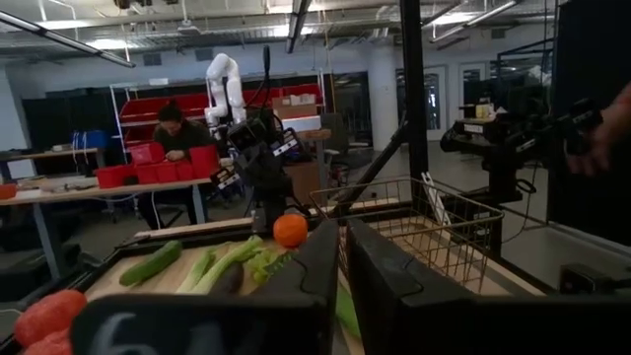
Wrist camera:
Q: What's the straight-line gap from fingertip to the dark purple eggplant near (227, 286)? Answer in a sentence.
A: The dark purple eggplant near (227, 286) is 0.440 m away.
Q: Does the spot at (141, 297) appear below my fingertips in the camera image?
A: Yes.
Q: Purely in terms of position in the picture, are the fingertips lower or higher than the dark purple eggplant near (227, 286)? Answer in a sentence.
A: The fingertips are higher in the picture.
